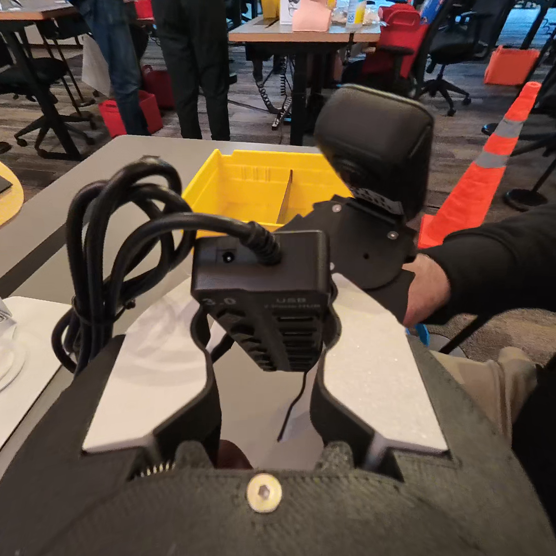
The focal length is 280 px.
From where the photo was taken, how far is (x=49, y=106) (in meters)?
2.06

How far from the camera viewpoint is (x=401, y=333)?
0.09 meters

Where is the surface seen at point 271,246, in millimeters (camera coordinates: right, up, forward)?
(-2, 9, 90)

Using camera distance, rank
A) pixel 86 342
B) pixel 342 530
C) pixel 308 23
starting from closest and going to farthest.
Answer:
pixel 342 530
pixel 86 342
pixel 308 23

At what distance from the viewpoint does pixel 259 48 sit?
163.2 cm

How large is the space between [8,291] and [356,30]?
180.7 centimetres

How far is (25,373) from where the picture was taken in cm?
32.8

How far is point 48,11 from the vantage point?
1650 millimetres

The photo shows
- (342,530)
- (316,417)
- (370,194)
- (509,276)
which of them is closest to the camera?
(342,530)

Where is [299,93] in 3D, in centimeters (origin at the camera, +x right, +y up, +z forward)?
(12.2, 105.1, 171.2)

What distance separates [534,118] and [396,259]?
373.6 centimetres

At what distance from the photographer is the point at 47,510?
45 mm

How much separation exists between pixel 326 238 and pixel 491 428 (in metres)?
0.07

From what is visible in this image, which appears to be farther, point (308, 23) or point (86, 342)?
point (308, 23)

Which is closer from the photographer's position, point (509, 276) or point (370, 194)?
point (370, 194)

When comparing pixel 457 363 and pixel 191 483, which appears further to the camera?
pixel 457 363

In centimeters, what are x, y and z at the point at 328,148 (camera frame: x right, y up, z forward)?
(2.1, 5.4, 12.4)

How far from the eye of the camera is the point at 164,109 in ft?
10.26

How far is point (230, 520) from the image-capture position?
0.139 ft

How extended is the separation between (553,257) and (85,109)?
418.0cm

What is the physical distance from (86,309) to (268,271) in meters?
0.07

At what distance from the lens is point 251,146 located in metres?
0.79

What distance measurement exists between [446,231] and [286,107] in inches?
89.65
